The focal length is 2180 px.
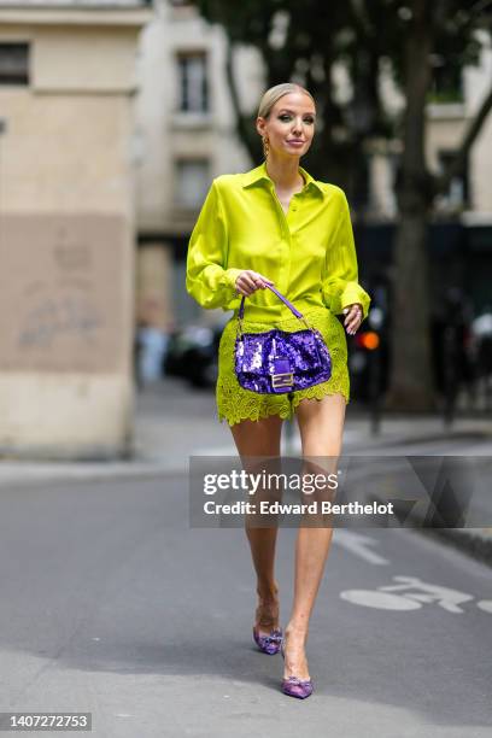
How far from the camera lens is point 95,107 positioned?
21405 mm

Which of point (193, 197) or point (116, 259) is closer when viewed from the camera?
point (116, 259)

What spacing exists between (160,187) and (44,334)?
47.0 metres

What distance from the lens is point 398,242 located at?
1205 inches

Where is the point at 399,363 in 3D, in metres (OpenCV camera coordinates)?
(2.13, -0.08, 30.19)

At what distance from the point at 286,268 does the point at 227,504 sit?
3.43 ft

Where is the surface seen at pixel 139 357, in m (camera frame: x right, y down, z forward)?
(-2.07, -0.22, 42.30)

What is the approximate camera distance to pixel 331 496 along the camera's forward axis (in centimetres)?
723

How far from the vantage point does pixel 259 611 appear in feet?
26.2

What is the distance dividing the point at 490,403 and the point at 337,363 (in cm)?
2805

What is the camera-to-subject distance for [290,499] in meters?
7.90

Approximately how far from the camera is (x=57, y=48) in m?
21.6

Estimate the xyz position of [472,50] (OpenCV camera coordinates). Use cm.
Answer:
(341, -481, 3287)

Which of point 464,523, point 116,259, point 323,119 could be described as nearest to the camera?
point 464,523

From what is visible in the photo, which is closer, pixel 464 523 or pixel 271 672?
pixel 271 672

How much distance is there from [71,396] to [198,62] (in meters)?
49.1

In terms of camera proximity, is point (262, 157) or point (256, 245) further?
point (262, 157)

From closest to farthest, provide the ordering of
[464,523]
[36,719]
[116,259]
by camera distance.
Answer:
[36,719] → [464,523] → [116,259]

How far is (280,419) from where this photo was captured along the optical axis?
24.5 feet

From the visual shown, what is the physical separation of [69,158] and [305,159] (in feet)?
59.3

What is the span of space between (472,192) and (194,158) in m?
10.2

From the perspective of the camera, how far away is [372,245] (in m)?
53.9

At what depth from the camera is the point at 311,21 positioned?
34.6m
